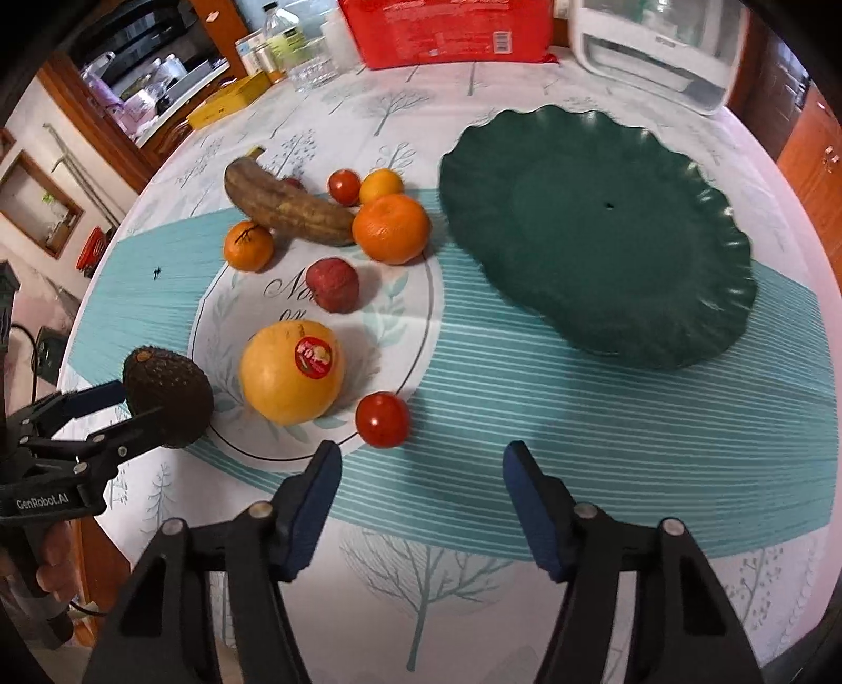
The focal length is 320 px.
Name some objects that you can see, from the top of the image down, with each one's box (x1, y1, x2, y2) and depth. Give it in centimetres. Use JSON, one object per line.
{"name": "green scalloped plate", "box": [439, 106, 757, 369], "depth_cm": 17.7}
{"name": "brown banana", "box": [224, 147, 354, 246], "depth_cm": 18.0}
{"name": "red cherry tomato", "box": [328, 169, 360, 206], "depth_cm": 20.8}
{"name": "yellow round fruit", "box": [359, 169, 404, 205], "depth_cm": 19.2}
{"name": "yellow round fruit", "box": [239, 320, 345, 426], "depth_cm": 13.5}
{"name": "red cherry tomato", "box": [355, 391, 411, 448], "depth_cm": 14.4}

